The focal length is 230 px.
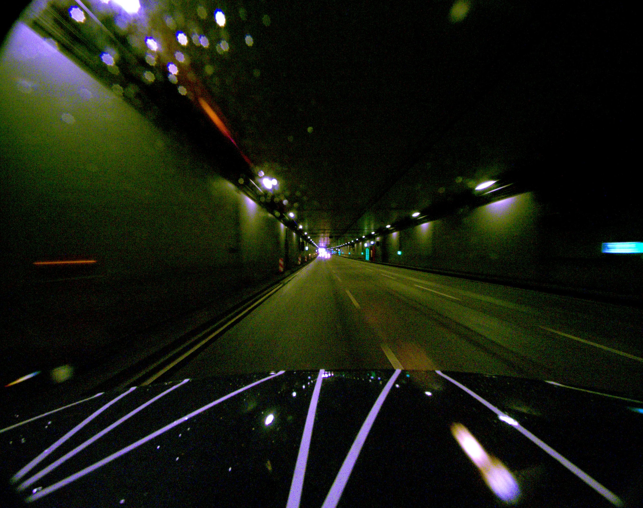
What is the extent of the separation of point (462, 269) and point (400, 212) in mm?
6035

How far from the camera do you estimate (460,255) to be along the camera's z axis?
14.8 m

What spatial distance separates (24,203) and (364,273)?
19836 mm

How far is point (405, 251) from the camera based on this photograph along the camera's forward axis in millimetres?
24867

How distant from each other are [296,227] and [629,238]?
23.8 metres

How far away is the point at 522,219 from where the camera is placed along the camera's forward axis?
10187mm

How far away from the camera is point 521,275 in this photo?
1022 centimetres

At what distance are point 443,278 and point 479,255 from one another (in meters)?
2.67

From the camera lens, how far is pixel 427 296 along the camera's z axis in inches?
363

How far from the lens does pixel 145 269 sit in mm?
4462

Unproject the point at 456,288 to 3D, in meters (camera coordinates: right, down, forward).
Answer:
(6.85, 1.61, 11.54)

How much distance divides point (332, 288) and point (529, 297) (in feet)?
25.7

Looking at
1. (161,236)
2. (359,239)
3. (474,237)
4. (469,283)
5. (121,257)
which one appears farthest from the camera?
(359,239)

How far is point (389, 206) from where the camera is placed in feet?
51.2

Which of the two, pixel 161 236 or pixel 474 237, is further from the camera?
pixel 474 237

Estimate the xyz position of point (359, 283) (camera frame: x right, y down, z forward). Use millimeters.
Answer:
(2151, 1601, 13298)

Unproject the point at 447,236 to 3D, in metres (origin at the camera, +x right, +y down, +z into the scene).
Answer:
(9.08, -1.47, 16.43)

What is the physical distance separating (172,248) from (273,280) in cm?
824

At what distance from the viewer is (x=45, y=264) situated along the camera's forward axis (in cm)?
287

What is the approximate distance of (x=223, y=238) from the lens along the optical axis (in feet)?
26.1

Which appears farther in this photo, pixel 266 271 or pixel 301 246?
pixel 301 246

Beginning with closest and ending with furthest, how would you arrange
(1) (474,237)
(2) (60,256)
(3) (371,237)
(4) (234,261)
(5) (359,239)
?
1. (2) (60,256)
2. (4) (234,261)
3. (1) (474,237)
4. (3) (371,237)
5. (5) (359,239)

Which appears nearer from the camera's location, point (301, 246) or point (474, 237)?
point (474, 237)
